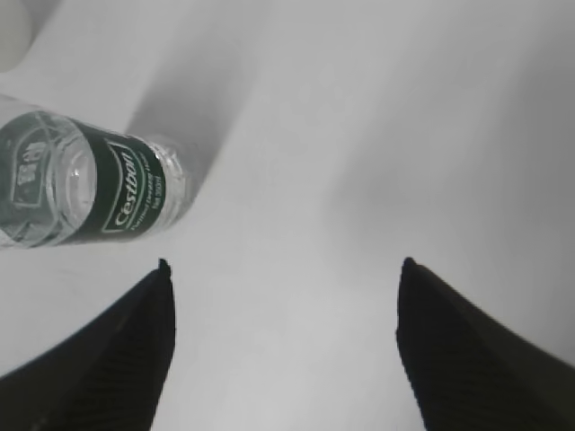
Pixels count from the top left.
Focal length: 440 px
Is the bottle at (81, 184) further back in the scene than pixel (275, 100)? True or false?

False.

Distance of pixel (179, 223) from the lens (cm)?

27.6 centimetres.

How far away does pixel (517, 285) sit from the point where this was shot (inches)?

8.8 inches.

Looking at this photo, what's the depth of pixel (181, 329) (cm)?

27.4 centimetres.

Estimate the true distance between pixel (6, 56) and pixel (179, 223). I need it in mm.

164 millimetres.

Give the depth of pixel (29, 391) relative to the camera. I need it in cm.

6.7 centimetres.

